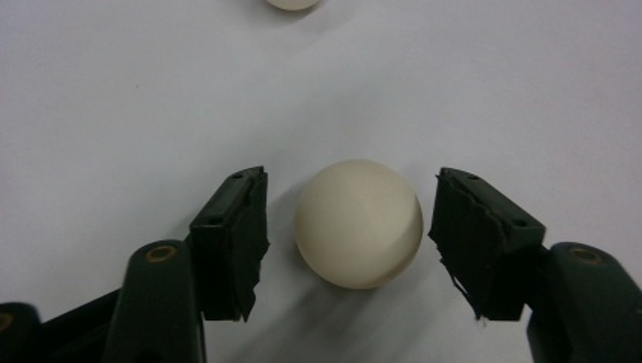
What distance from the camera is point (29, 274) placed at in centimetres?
11.5

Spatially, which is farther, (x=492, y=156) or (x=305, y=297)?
(x=492, y=156)

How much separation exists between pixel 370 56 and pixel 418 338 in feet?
0.396

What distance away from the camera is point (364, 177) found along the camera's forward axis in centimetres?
8.6

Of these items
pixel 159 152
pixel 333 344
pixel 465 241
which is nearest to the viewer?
pixel 465 241

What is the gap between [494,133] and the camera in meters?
0.142

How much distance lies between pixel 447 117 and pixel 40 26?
194mm

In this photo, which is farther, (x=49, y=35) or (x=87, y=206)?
(x=49, y=35)

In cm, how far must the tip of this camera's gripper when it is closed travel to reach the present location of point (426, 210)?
3.3

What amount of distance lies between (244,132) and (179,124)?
0.028 meters

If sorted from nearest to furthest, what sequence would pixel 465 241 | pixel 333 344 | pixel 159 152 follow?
pixel 465 241
pixel 333 344
pixel 159 152

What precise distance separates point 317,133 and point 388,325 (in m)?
0.079

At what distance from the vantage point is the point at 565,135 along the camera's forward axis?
0.469 feet

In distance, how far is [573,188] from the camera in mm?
134

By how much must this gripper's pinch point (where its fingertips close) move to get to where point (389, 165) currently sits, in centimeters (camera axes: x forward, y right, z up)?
(2.1, 1.9, 1.4)

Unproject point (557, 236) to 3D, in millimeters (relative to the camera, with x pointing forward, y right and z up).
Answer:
(127, 92, -21)

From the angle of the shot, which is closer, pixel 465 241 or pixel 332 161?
pixel 465 241

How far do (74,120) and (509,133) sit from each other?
0.610 ft

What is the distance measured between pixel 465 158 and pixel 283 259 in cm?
8.5

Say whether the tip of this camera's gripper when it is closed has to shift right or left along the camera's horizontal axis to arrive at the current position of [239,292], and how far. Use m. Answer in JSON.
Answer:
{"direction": "left", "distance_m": 0.028}

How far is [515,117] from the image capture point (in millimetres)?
145

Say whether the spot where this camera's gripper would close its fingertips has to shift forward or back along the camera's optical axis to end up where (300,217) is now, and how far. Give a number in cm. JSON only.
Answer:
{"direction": "back", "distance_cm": 2.6}

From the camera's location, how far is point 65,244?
0.119 m

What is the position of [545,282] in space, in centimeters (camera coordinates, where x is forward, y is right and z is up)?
(6.1, 4.2, -1.9)

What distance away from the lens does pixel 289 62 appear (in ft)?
0.497

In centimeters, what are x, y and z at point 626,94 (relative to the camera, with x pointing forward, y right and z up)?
(15.2, 14.2, 4.1)

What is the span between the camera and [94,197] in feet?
0.414
